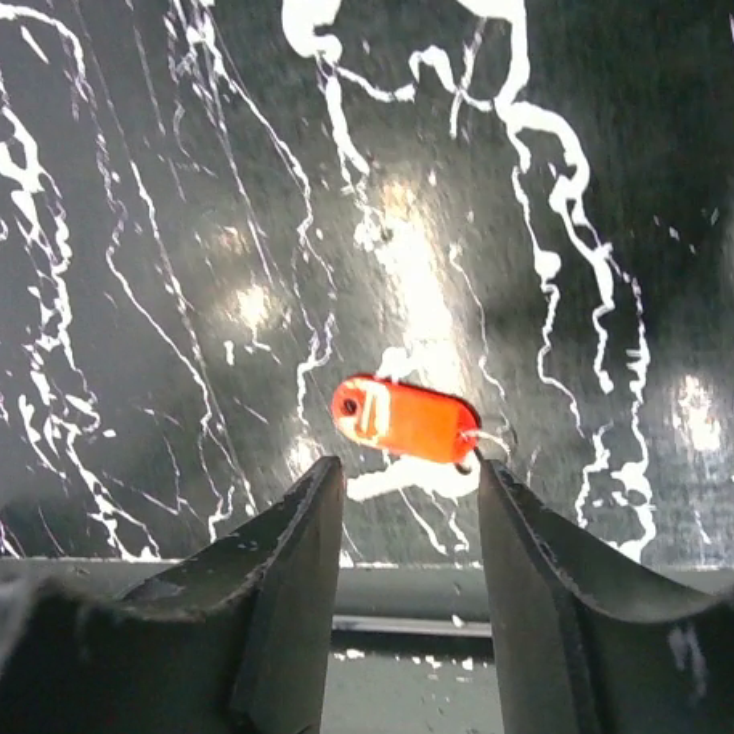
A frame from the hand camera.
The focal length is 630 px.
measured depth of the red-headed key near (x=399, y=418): 20.4 centimeters
